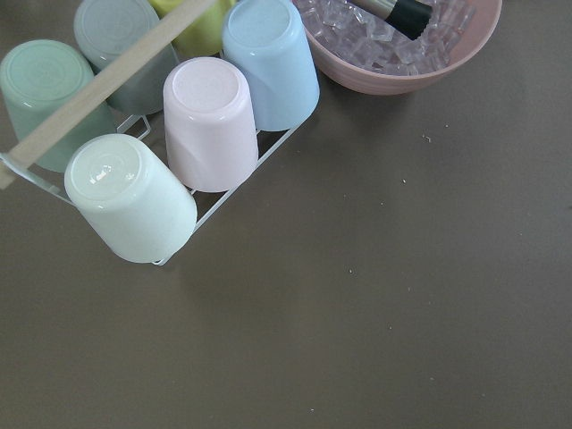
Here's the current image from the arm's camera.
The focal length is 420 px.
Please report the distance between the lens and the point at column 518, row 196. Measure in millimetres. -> 436 millimetres
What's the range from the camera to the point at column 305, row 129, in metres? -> 0.441 metres
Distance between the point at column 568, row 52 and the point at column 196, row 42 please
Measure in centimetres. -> 41.8 centimetres
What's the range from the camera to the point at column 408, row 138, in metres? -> 0.444 metres
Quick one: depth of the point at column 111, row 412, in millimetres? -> 379 millimetres
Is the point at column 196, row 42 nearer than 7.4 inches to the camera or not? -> No
